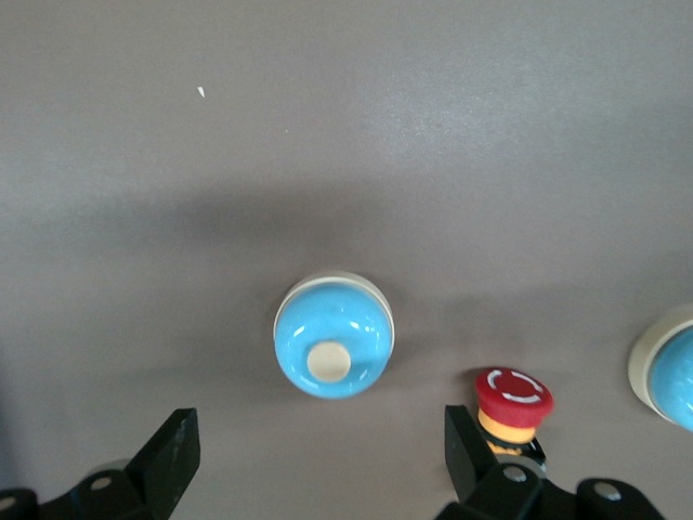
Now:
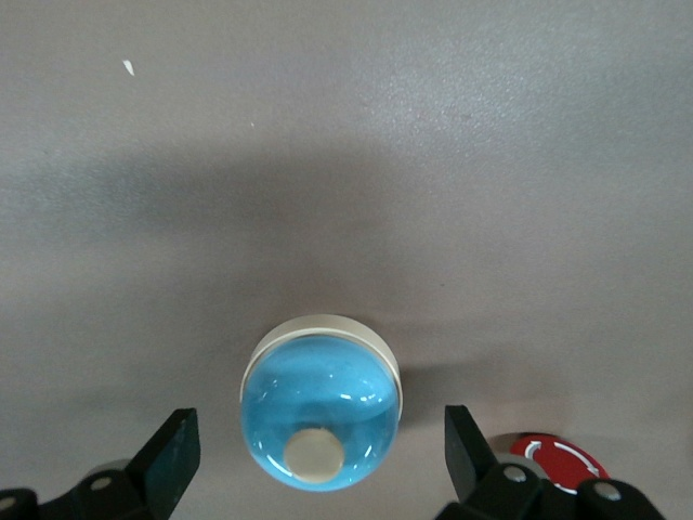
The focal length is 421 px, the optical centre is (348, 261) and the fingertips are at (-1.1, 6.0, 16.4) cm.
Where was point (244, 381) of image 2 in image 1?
[276, 320]
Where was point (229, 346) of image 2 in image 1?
[263, 295]
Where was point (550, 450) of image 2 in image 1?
[508, 377]
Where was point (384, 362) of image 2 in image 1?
[382, 307]
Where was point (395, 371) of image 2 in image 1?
[391, 317]
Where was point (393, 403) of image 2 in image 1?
[387, 337]
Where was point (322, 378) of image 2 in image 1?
[336, 311]
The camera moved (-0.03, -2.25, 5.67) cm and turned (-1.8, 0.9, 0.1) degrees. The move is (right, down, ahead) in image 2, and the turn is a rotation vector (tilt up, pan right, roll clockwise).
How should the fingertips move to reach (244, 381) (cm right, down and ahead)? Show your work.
In image 1: (276, 320)
Lens distortion: small
Without the rotation = (276, 320) rotated by (1.8, -0.9, -0.1) degrees = (270, 307)
Shift in y = 307 - 381 = -74 px
Pixels from centre = 307 - 261 = 46 px
Depth = (focal length * move down - pixels from centre * move ahead) / shift = (421 * (-2.25) - 46 * 5.67) / (-74) = (-947.25 - 260.82) / (-74) = -1208.07 / (-74) = 16.3 cm
Right of the camera = (x - centre x) * depth / focal length = (244 - 348) * 16.3 / 421 = -4.0 cm
Down from the camera = (y - centre y) * depth / focal length = (381 - 261) * 16.3 / 421 = 4.6 cm
Offset = (right, down, depth) - fingertips = (-4.0, 4.6, 16.3) - (-1.1, 6.0, 16.4) = (-2.9, -1.4, -0.1) cm
Would closing now pinch that exact spot? maybe
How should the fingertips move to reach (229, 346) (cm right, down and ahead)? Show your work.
In image 1: (263, 295)
Lens distortion: small
Without the rotation = (263, 295) rotated by (1.8, -0.9, -0.1) degrees = (256, 282)
Shift in y = 282 - 346 = -64 px
Pixels from centre = 282 - 261 = 21 px
Depth = (focal length * move down - pixels from centre * move ahead) / shift = (421 * (-2.25) - 21 * 5.67) / (-64) = (-947.25 - 119.07) / (-64) = -1066.32 / (-64) = 16.7 cm
Right of the camera = (x - centre x) * depth / focal length = (229 - 348) * 16.7 / 421 = -4.7 cm
Down from the camera = (y - centre y) * depth / focal length = (346 - 261) * 16.7 / 421 = 3.4 cm
Offset = (right, down, depth) - fingertips = (-4.7, 3.4, 16.7) - (-1.1, 6.0, 16.4) = (-3.6, -2.6, 0.3) cm
Would closing now pinch that exact spot? no
